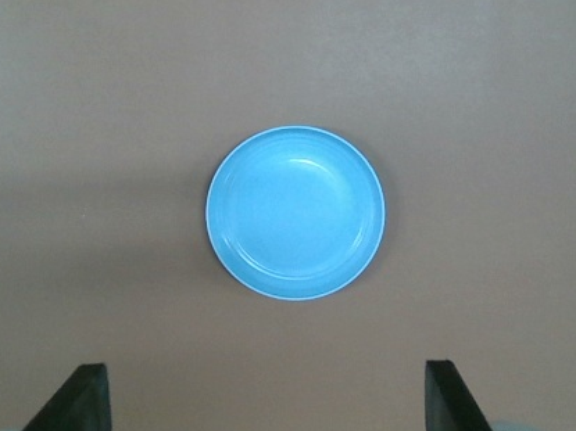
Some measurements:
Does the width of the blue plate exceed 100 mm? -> yes
